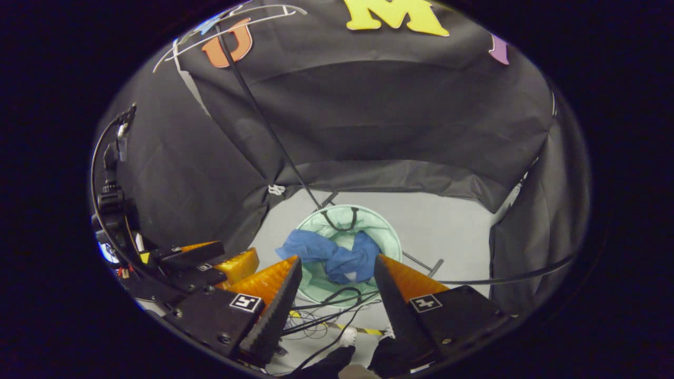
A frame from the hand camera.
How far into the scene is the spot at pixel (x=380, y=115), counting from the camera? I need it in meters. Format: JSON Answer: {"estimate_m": 0.578}
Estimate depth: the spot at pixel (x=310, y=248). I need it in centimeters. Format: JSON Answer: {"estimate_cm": 62.6}
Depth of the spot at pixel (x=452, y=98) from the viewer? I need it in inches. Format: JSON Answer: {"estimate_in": 17.1}
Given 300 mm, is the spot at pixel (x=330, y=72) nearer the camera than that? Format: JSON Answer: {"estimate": false}
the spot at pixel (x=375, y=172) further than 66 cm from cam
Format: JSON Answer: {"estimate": true}
